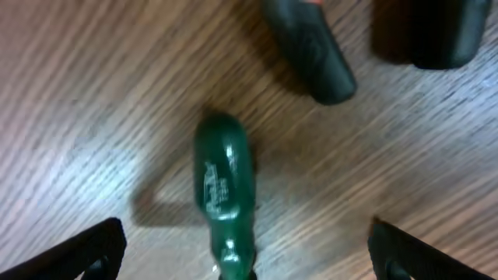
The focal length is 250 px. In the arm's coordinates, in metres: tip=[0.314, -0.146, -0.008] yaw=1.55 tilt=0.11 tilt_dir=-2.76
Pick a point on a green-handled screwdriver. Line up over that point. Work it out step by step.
Green-handled screwdriver: at (224, 183)
Spot straight below the gripper: (246, 231)
Gap right in the picture ≈ -0.006 m
Gap up in the picture ≈ 0.028 m
Picture right, in the arm's axes = (cos(yaw), sin(yaw)) = (cos(1.55), sin(1.55)) = (0.021, 1.000)
Picture up, in the arm's axes = (-sin(yaw), cos(yaw)) = (-1.000, 0.021)
Move = gap right × picture right + gap up × picture up = -0.006 × (0.021, 1.000) + 0.028 × (-1.000, 0.021) = (-0.028, -0.005) m
New position = tip + move = (0.314, -0.146) + (-0.028, -0.005) = (0.286, -0.151) m
Distance to move = √((-0.028)² + (-0.005)²) = 0.028 m
Lined up before the move (within 0.02 m)? 0.028 ≥ 0.02, so no
